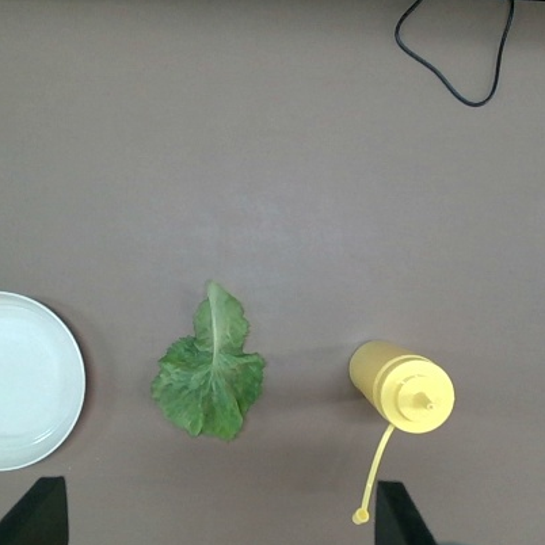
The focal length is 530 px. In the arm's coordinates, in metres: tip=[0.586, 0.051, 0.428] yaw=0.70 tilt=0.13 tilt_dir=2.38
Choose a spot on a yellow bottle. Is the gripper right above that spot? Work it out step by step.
Yellow bottle: at (403, 387)
Going straight down, the gripper lands at: (254, 362)
Offset right in the picture ≈ 0.124 m
Offset up in the picture ≈ -0.006 m
Picture right, in the arm's axes = (cos(yaw), sin(yaw)) = (cos(0.70), sin(0.70)) = (0.765, 0.644)
Picture up, in the arm's axes = (-sin(yaw), cos(yaw)) = (-0.644, 0.765)
Move = offset right · picture right + offset up · picture up = 0.124 · (0.765, 0.644) + (-0.006) · (-0.644, 0.765) = (0.099, 0.075) m
New position = tip + move = (0.586, 0.051) + (0.099, 0.075) = (0.685, 0.126) m
Length of the move = √(0.099² + 0.075²) = 0.124 m
Lined up (within 0.02 m)? 0.124 ≥ 0.02, so no
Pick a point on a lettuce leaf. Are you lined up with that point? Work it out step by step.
Lettuce leaf: at (210, 374)
Going straight down, the gripper lands at: (254, 362)
Offset right in the picture ≈ -0.048 m
Offset up in the picture ≈ -0.012 m
Picture right, in the arm's axes = (cos(yaw), sin(yaw)) = (cos(0.70), sin(0.70)) = (0.765, 0.644)
Picture up, in the arm's axes = (-sin(yaw), cos(yaw)) = (-0.644, 0.765)
Move = offset right · picture right + offset up · picture up = -0.048 · (0.765, 0.644) + (-0.012) · (-0.644, 0.765) = (-0.029, -0.040) m
New position = tip + move = (0.586, 0.051) + (-0.029, -0.040) = (0.557, 0.011) m
Length of the move = √((-0.029)² + (-0.040)²) = 0.049 m
Lined up (within 0.02 m)? 0.049 ≥ 0.02, so no
